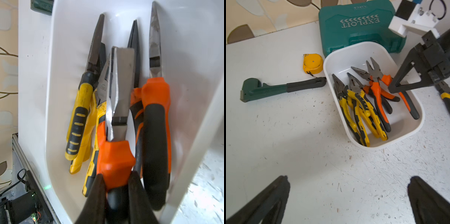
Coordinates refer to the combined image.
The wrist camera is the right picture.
Question: how far sideways is the storage box at pixel (399, 126) from the tool tip
Answer in a sentence.
Answer: With respect to the gripper tips, the lateral displacement of the storage box at pixel (399, 126) is 12.1 cm to the right.

Question: How far should the end effector advance along its axis to be level with the storage box at pixel (399, 126)? Answer in a sentence.
Answer: The axial distance from the jaws to the storage box at pixel (399, 126) is 19.0 cm.

